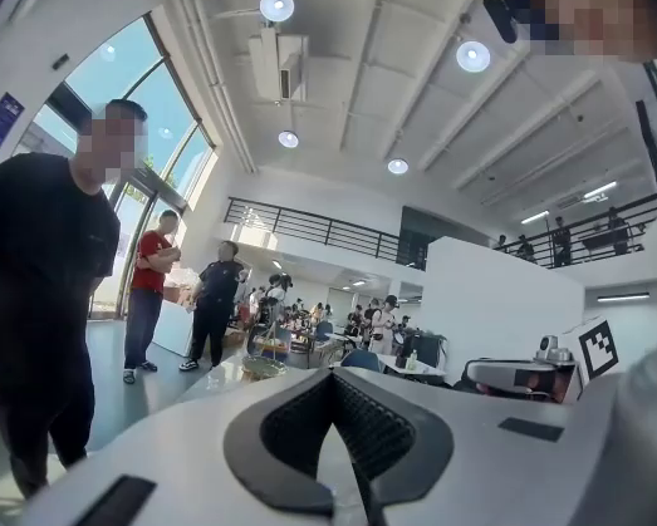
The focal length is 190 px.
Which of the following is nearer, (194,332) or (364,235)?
(194,332)

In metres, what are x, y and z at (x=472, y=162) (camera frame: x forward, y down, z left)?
(4.649, -3.126, -4.367)

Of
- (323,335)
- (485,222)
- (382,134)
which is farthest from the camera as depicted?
(485,222)

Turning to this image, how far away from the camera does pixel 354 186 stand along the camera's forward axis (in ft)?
18.029

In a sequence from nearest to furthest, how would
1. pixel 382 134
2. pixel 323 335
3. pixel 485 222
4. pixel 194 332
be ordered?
pixel 194 332, pixel 323 335, pixel 382 134, pixel 485 222

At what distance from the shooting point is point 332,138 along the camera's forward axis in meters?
5.004

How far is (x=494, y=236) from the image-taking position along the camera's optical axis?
5860 mm

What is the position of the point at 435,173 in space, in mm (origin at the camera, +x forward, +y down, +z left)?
(5641, -3038, -3565)

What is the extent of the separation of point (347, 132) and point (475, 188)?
4731 millimetres

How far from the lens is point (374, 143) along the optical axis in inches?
199.28

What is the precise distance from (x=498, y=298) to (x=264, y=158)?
262.74 inches

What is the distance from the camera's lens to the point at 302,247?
490.9 centimetres

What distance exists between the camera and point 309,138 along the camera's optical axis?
5081mm

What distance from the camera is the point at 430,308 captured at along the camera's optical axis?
4.401 meters

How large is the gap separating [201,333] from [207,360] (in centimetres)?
66.0

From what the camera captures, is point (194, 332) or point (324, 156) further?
point (324, 156)

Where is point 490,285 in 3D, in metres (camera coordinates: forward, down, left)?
(2.869, 0.369, -2.989)

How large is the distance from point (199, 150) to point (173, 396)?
4.719 m

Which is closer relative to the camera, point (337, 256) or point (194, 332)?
point (194, 332)

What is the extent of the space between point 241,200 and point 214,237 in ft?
4.275

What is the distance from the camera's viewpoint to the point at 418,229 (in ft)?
18.767

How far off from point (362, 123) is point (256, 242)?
13.945 ft

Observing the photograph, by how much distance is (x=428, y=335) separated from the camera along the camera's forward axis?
336.5 cm
